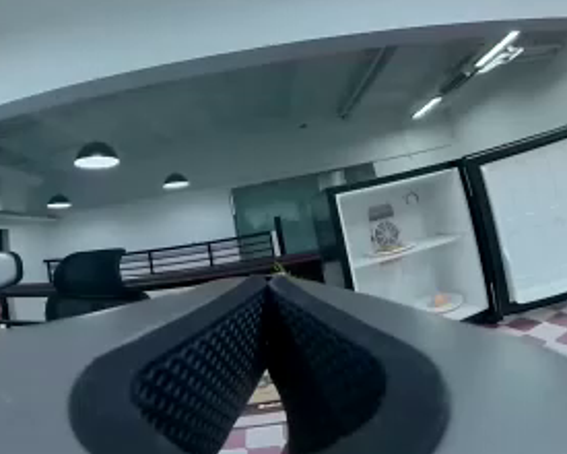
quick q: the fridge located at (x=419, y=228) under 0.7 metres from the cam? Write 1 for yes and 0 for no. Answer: 0
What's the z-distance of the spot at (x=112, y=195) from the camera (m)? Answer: 5.51 metres
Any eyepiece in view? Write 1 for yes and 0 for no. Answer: 0
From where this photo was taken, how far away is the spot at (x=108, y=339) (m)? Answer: 0.07 metres
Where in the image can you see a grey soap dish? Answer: not in view
